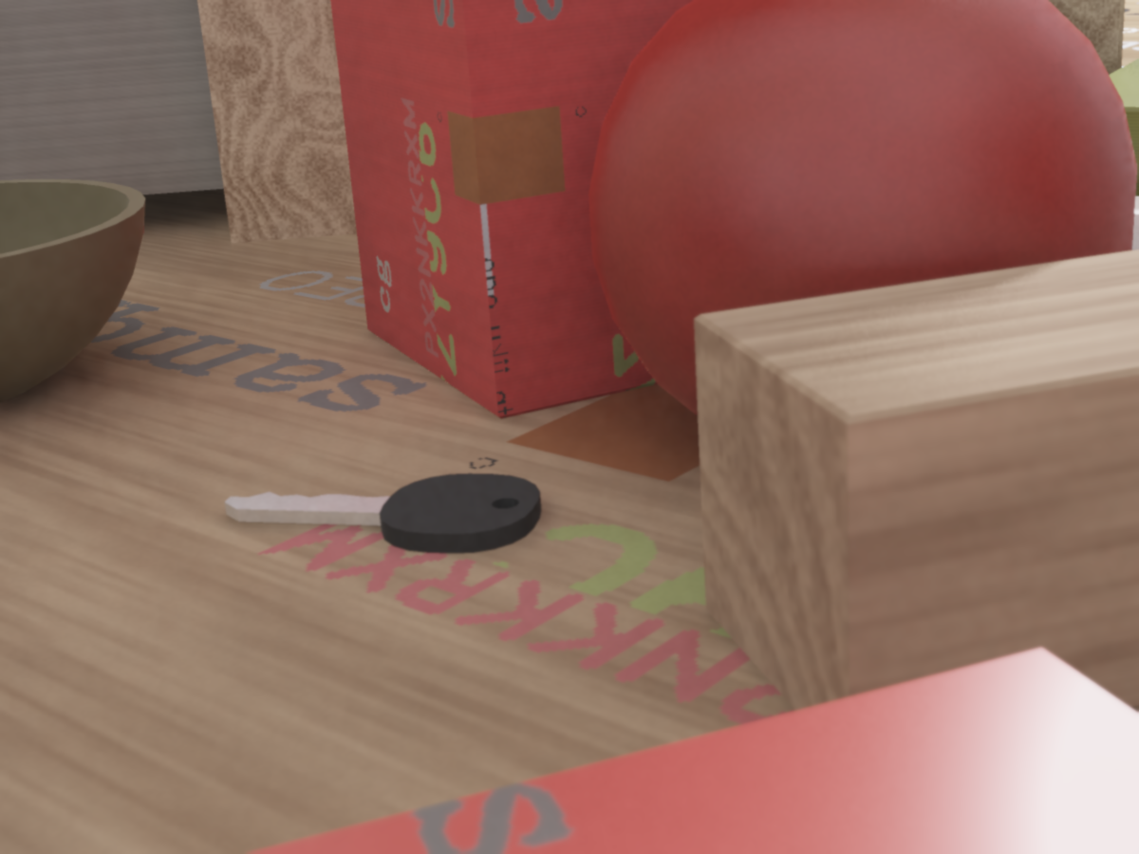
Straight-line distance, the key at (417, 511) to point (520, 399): 4.9 cm.
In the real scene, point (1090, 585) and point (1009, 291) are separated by 3.9 cm, point to point.
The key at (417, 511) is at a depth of 22.9 cm.
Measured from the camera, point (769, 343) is 17.3 cm away.
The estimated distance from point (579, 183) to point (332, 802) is 13.2 cm.
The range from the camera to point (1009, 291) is 18.6 cm.
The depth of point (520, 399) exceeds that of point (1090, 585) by 10.9 cm.
